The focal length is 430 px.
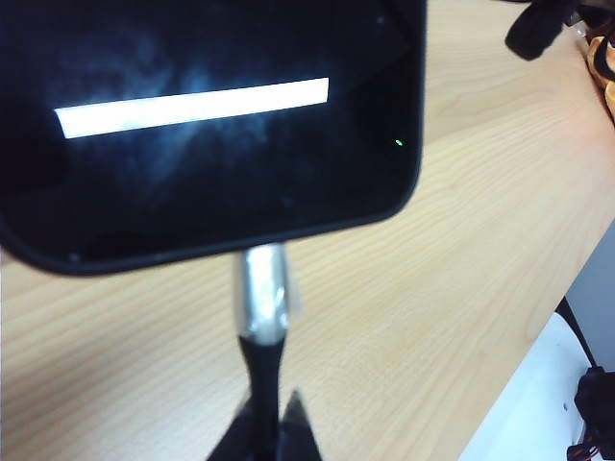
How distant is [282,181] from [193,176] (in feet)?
0.05

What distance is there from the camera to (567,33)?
69.7cm

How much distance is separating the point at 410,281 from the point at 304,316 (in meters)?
0.09

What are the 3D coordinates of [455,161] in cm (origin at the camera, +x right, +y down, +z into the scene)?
(11.0, -5.5, 34.2)

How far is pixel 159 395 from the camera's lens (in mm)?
154

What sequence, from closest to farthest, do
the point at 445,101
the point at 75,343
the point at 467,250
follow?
the point at 75,343
the point at 467,250
the point at 445,101

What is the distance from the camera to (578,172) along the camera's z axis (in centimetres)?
52.8

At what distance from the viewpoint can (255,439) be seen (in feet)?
0.27

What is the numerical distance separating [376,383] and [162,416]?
10.9cm

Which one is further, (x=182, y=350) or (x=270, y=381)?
(x=182, y=350)

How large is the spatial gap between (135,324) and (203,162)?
11.1 centimetres

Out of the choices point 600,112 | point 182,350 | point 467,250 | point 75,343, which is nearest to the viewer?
point 75,343

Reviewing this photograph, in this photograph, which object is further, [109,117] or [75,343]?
[75,343]

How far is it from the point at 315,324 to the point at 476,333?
0.451 feet

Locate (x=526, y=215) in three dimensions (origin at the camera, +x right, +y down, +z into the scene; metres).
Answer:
(0.190, -0.015, 0.395)

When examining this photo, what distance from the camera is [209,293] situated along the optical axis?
17.7 centimetres

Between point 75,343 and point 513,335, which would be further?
point 513,335

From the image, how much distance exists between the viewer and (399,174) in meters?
0.09

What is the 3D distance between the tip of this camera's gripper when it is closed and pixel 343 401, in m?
0.12

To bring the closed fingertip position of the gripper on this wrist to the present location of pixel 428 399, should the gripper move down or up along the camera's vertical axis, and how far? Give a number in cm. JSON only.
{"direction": "down", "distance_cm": 5.5}

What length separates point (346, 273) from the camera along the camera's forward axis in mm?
230

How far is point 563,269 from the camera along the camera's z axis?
41.3 centimetres

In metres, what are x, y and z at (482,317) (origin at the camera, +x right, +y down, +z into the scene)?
(0.115, 0.059, 0.301)

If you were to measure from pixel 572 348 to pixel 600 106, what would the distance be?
500 millimetres

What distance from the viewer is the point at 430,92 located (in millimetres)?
348

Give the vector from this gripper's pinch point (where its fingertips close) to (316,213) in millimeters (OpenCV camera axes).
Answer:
(9, -41, -18)

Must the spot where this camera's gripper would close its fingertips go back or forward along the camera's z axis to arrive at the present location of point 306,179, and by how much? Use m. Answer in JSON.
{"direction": "back", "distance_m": 0.019}
